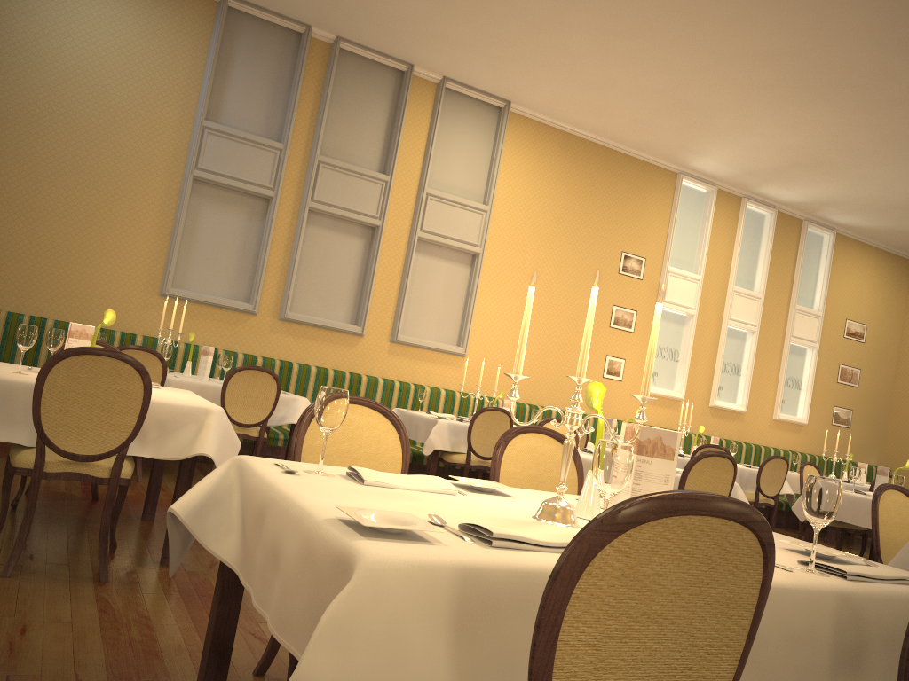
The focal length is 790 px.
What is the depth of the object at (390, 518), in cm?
146.1
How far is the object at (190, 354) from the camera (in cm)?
657.4
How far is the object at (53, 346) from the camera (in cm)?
412.3
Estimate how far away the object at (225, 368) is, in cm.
630.9
